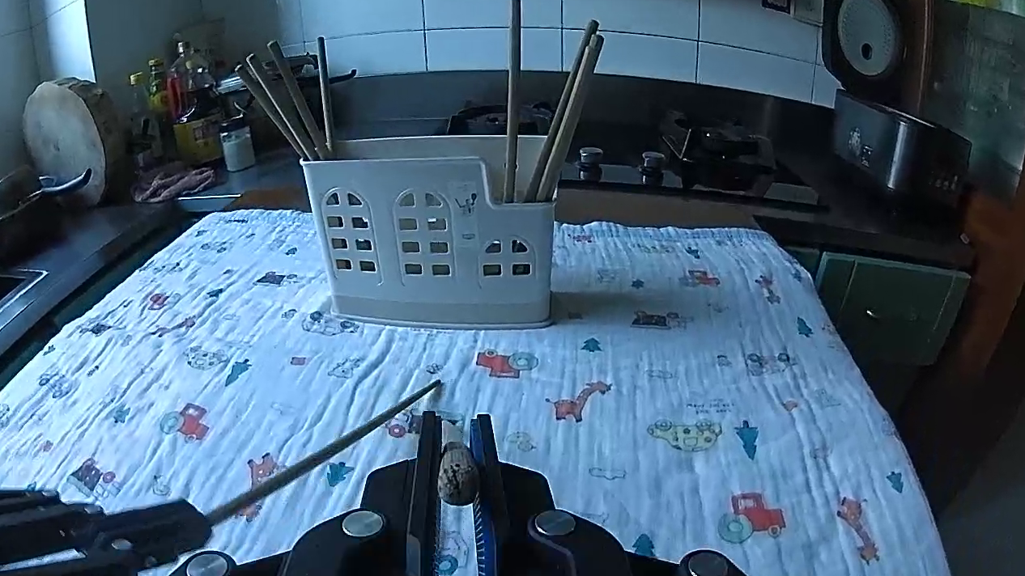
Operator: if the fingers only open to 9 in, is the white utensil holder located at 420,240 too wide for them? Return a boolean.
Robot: False
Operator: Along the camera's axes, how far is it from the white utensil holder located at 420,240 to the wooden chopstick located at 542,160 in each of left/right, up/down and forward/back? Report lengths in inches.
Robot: right by 3.3 / up by 2.0 / back by 1.9
